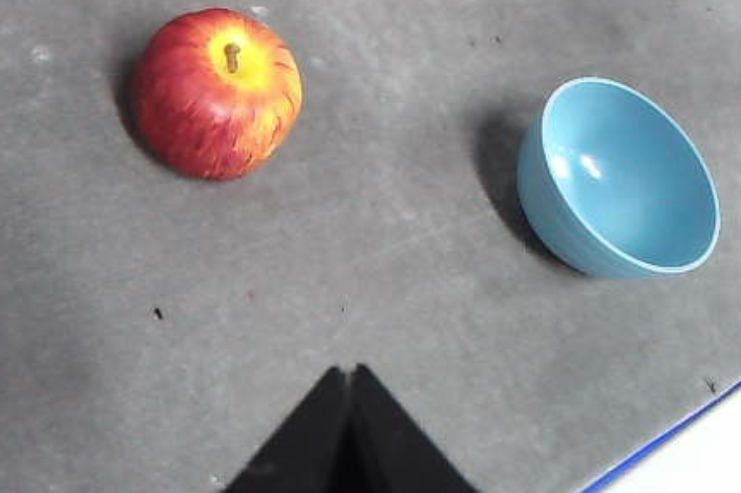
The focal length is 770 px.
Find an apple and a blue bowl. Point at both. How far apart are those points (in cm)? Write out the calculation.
Apple: at (213, 88), depth ≈ 33.6 cm
Blue bowl: at (616, 185), depth ≈ 48.7 cm
Gap in the image plane ≈ 23.0 cm
Depth gap = 48.7 - 33.6 = 15.1 cm
Distance = √(gap in the image plane² + depth gap²) = √(23.0² + 15.1²) = 27.5 cm
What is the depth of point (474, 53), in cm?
51.1
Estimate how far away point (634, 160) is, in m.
0.48
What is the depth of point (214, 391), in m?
0.33
